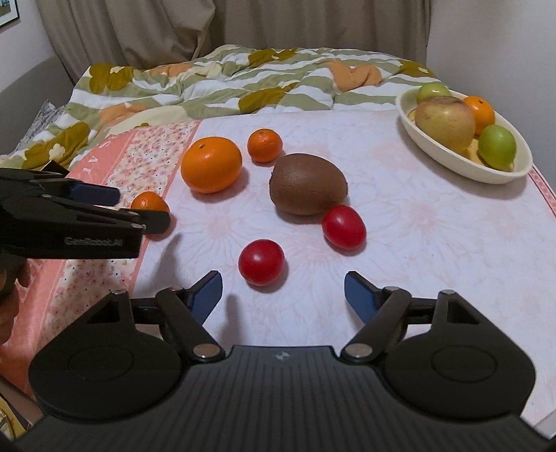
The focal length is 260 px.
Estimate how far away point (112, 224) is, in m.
0.12
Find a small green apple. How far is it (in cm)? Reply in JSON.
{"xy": [435, 88], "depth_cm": 26.7}
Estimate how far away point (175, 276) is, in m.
0.19
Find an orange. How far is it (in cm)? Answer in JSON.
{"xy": [211, 165], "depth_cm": 21.7}
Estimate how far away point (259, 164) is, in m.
0.27
